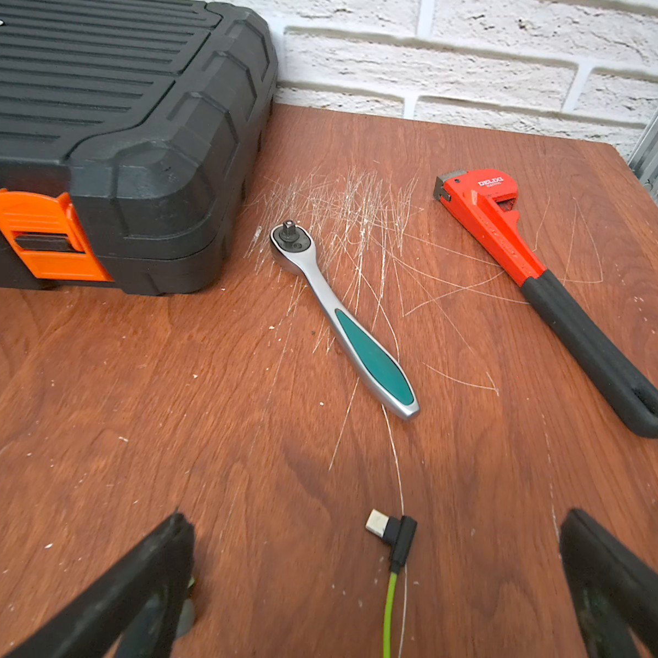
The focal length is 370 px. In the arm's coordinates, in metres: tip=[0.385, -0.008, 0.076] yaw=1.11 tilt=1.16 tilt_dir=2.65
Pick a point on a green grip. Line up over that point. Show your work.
Green grip: pixel (342, 319)
Going straight down, the gripper lands at: (368, 575)
Error right in the picture ≈ -0.017 m
Error up in the picture ≈ 0.113 m
Picture right, in the arm's axes = (cos(yaw), sin(yaw)) = (cos(1.11), sin(1.11)) = (0.445, 0.896)
Picture up, in the arm's axes = (-sin(yaw), cos(yaw)) = (-0.896, 0.445)
Move = error right * picture right + error up * picture up = -0.017 * (0.445, 0.896) + 0.113 * (-0.896, 0.445) = (-0.109, 0.035) m
New position = tip + move = (0.385, -0.008) + (-0.109, 0.035) = (0.276, 0.027) m
Length of the move = sqrt((-0.109)^2 + 0.035^2) = 0.114 m
Lined up already (within 0.02 m)? 0.114 >= 0.02, so no
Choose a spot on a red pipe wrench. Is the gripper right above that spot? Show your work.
Red pipe wrench: pixel (553, 295)
Going straight down, the gripper lands at: (368, 575)
Error right in the picture ≈ 0.116 m
Error up in the picture ≈ 0.142 m
Picture right, in the arm's axes = (cos(yaw), sin(yaw)) = (cos(1.11), sin(1.11)) = (0.445, 0.896)
Picture up, in the arm's axes = (-sin(yaw), cos(yaw)) = (-0.896, 0.445)
Move = error right * picture right + error up * picture up = 0.116 * (0.445, 0.896) + 0.142 * (-0.896, 0.445) = (-0.076, 0.167) m
New position = tip + move = (0.385, -0.008) + (-0.076, 0.167) = (0.309, 0.159) m
Length of the move = sqrt((-0.076)^2 + 0.167^2) = 0.183 m
Lined up (within 0.02 m)? 0.183 >= 0.02, so no
